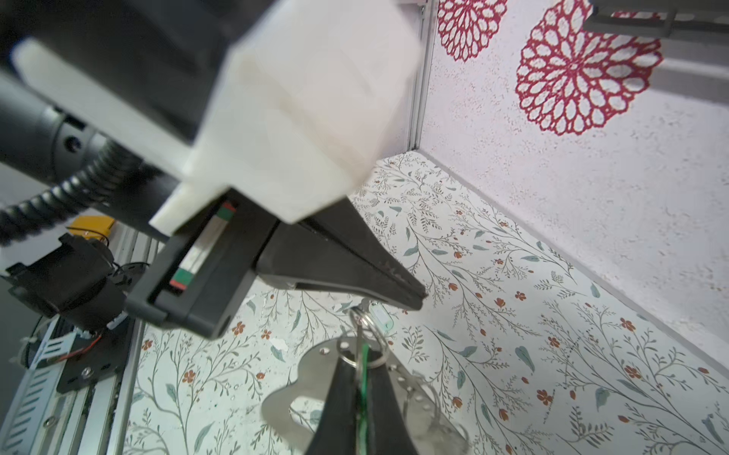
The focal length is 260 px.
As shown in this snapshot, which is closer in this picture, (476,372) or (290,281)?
(290,281)

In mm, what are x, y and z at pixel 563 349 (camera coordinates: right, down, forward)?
(287, 171, 362)

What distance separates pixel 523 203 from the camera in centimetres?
57.9

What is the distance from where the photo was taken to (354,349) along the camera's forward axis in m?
0.088

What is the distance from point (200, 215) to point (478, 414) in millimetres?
368

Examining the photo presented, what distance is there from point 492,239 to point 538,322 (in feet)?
0.562

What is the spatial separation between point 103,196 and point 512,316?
473 mm

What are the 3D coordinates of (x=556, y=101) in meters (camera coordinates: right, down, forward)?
(0.356, -0.206, 0.467)

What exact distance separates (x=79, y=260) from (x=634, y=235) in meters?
0.812

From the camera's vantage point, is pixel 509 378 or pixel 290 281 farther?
pixel 509 378

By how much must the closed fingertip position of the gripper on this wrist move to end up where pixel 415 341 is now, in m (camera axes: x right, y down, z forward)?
(0.079, 0.114, 0.278)

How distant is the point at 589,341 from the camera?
368 mm

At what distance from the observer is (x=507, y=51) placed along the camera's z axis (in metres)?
0.522

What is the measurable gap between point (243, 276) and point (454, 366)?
0.351m

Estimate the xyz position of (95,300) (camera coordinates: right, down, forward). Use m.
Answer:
(-0.373, 0.104, 0.356)

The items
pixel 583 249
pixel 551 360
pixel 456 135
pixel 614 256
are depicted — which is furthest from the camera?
pixel 456 135

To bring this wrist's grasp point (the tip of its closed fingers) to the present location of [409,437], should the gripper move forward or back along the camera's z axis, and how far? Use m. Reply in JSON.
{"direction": "back", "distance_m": 0.035}

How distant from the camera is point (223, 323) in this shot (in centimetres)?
8.6

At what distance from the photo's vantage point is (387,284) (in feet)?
0.378

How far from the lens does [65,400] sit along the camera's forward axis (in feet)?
1.067

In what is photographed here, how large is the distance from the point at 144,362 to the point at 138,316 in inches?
15.67

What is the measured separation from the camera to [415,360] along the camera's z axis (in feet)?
1.160

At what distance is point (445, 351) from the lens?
1.185 ft

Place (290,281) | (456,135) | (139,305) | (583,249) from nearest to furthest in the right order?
(139,305) → (290,281) → (583,249) → (456,135)

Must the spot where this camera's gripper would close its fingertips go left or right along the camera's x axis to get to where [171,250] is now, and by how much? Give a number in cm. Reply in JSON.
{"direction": "left", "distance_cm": 6.2}

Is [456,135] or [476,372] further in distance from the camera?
[456,135]

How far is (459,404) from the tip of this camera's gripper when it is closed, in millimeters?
299
